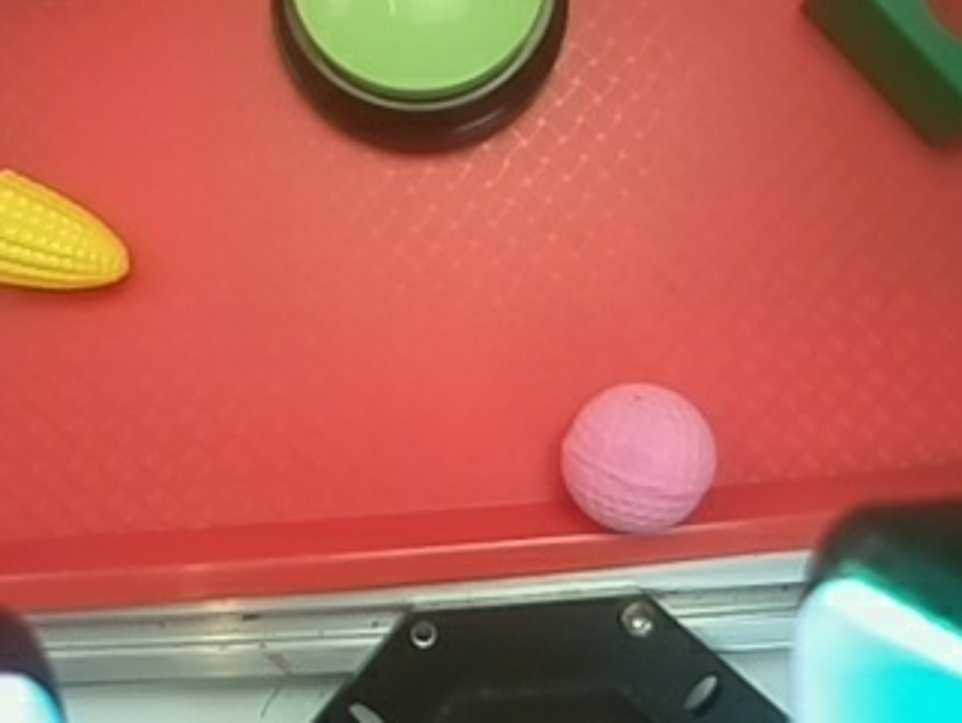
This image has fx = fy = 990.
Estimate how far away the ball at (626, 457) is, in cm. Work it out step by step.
Real size ≈ 4.6 cm
Endpoints: (561, 457), (717, 457)
Size in the image = 717 − 561 = 156 px
Distance from the camera = focal length × real size ÷ size in the image = 990 × 4.6 ÷ 156 = 29.2 cm
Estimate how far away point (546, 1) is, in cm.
29.9
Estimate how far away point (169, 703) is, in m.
0.314
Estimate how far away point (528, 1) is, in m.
0.291
